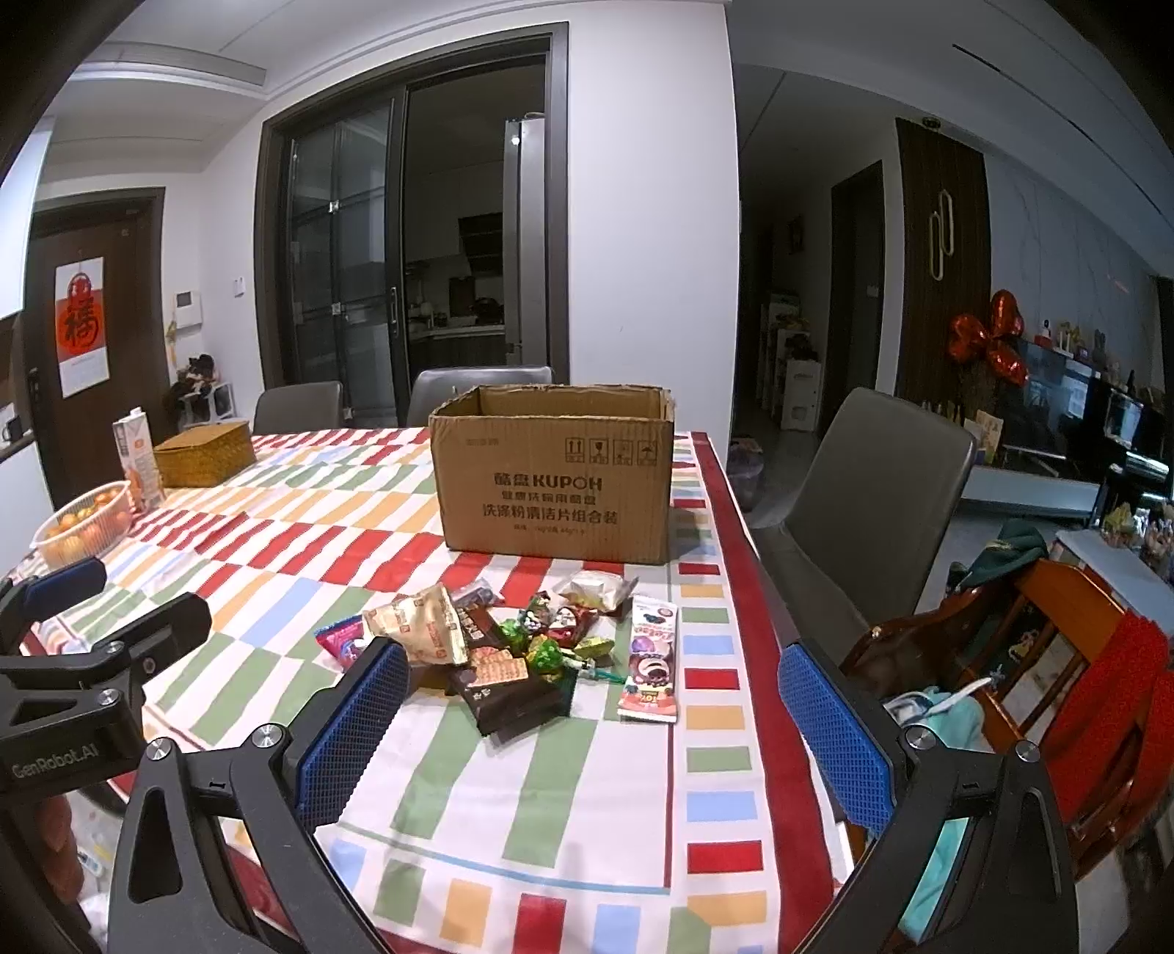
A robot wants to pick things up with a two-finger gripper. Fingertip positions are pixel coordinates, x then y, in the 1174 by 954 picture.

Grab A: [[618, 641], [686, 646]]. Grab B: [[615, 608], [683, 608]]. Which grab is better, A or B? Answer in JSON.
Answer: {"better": "A", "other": "off_balance"}

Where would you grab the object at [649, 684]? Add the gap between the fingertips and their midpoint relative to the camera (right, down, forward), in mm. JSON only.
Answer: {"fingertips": [[621, 642], [683, 647]], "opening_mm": 50, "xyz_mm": [46, 110, 343]}

